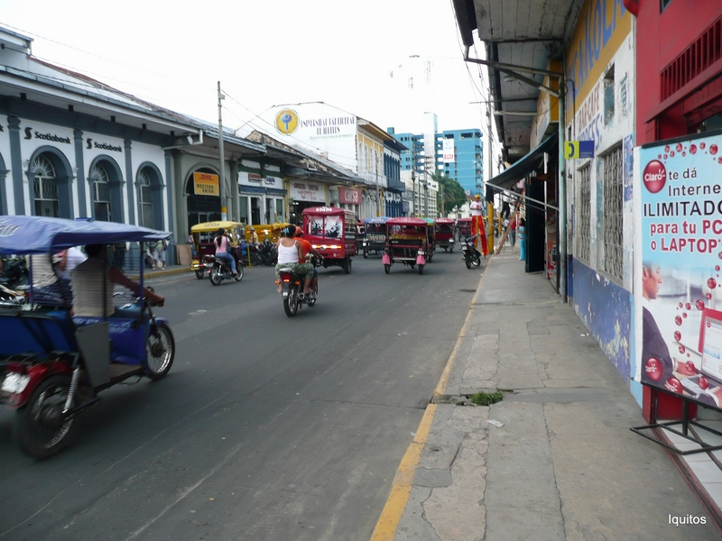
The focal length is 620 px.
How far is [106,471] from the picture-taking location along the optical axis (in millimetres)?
4621

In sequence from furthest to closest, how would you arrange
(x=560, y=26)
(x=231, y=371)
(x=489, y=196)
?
(x=489, y=196) > (x=560, y=26) > (x=231, y=371)

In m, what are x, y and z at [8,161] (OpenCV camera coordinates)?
(-11.20, -3.46, 19.61)

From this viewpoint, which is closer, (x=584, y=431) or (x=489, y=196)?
(x=584, y=431)

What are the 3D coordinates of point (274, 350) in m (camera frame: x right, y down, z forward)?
(-1.24, 1.15, 8.88)

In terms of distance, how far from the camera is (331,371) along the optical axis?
25.2 feet

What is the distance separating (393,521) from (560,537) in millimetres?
969

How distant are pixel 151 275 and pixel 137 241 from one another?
16533mm

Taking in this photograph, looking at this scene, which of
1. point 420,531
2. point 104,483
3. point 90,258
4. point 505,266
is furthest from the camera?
point 505,266

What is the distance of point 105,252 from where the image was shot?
5852 mm

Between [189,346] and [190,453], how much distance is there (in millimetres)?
4468

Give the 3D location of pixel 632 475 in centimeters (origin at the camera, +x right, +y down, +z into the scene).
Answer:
(187, 142, 425)

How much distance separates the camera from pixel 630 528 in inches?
140

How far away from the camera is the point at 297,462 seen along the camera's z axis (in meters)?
4.77

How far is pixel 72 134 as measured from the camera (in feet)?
73.7

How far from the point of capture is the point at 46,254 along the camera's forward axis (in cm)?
562

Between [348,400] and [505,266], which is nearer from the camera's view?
[348,400]

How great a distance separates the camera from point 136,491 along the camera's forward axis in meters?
4.26

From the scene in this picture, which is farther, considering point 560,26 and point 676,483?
point 560,26

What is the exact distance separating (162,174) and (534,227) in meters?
16.9

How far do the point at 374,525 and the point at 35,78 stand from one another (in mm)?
19145

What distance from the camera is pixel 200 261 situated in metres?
21.8

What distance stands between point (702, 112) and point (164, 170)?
26.4 meters
